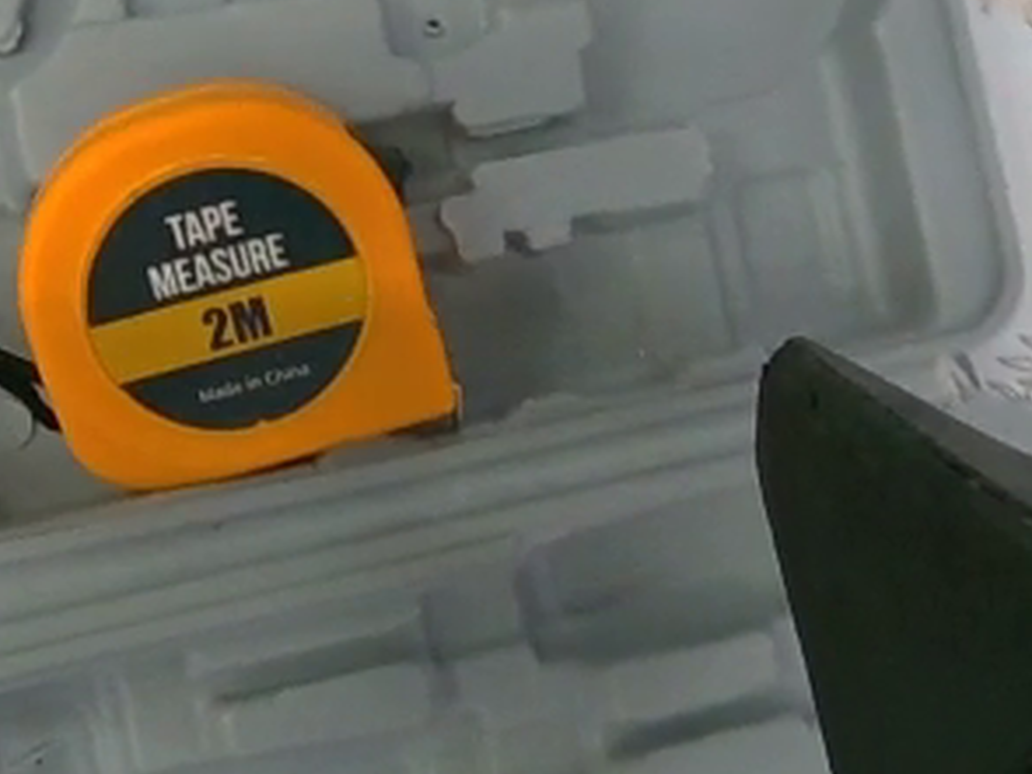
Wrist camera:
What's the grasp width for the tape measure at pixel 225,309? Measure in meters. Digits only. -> 0.057
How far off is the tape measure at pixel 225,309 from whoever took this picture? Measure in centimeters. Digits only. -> 20.0
